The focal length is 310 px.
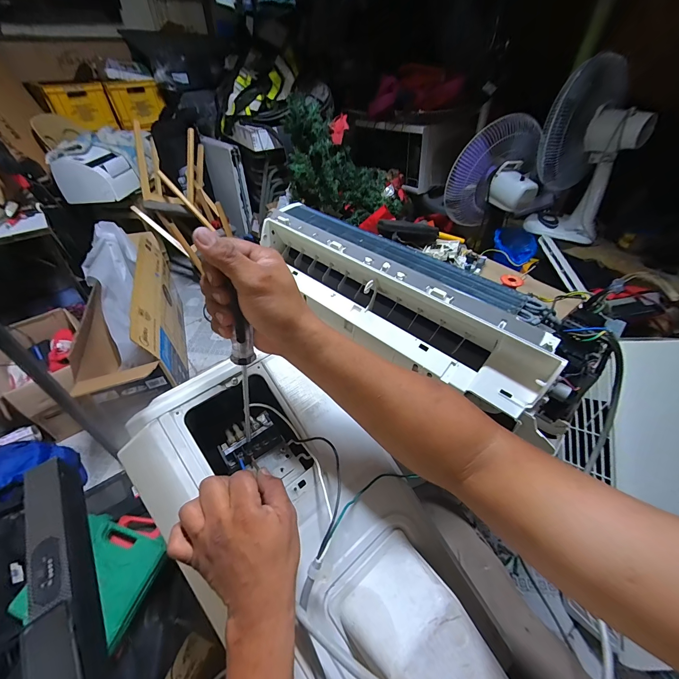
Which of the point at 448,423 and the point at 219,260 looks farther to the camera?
the point at 448,423

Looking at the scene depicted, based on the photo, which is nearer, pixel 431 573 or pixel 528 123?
pixel 431 573

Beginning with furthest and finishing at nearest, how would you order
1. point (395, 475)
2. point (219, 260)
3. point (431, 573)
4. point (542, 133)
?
point (542, 133)
point (395, 475)
point (431, 573)
point (219, 260)

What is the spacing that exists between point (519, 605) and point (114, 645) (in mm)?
820

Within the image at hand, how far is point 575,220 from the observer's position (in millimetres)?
1233

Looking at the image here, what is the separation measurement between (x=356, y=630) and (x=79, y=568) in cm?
70.7

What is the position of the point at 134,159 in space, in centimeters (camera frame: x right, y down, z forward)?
(-117.8, -103.6, 177.9)

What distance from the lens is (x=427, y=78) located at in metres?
1.343

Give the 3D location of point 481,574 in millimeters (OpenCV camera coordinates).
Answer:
(251, 417, 550)

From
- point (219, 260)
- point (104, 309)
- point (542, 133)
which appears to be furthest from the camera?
point (104, 309)

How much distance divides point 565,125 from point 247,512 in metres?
1.438

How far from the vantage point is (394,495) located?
16.30 inches

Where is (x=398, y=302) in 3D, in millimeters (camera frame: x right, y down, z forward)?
(121, -75, 632)

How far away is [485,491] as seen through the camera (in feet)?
0.960

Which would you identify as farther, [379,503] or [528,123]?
[528,123]

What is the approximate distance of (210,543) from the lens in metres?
0.293

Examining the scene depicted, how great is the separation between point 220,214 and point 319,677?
1.995 m

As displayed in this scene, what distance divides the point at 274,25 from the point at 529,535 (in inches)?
103.56

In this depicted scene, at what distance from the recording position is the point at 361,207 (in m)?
1.448

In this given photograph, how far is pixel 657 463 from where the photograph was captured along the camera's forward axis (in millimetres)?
849

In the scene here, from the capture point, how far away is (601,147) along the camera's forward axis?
42.89 inches

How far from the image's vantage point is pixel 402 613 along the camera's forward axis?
0.325m

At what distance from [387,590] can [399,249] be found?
0.572m
